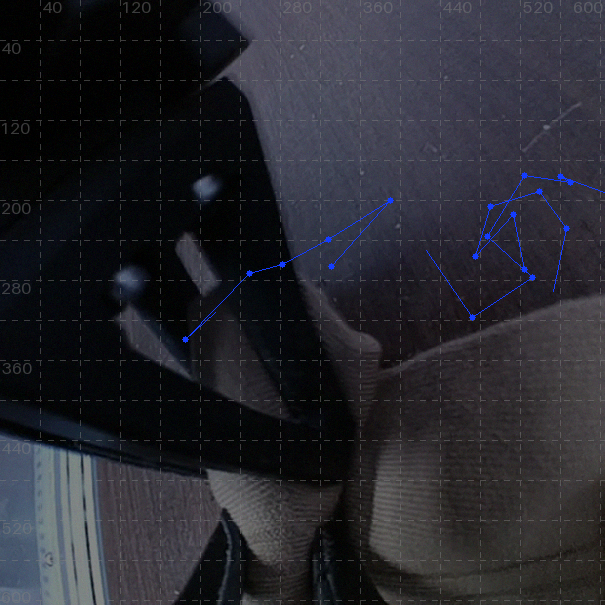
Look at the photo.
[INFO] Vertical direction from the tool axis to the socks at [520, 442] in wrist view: up
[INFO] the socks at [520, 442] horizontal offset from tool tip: right 4cm
